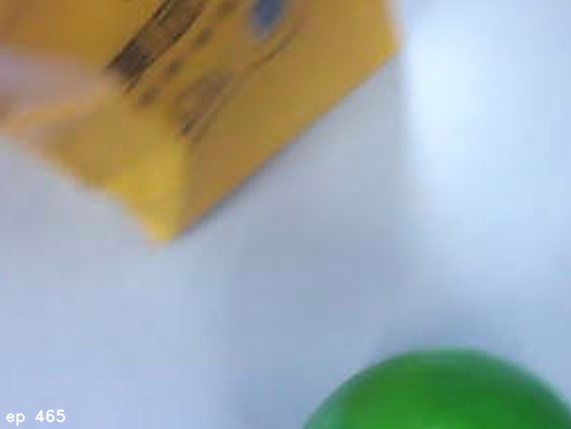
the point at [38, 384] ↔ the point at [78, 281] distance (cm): 3.1
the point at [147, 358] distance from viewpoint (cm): 26.5
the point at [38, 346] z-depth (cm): 27.2
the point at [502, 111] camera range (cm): 26.6
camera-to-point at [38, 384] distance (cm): 26.9
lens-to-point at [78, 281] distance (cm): 27.5
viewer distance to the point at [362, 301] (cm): 25.9
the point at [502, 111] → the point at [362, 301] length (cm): 7.1
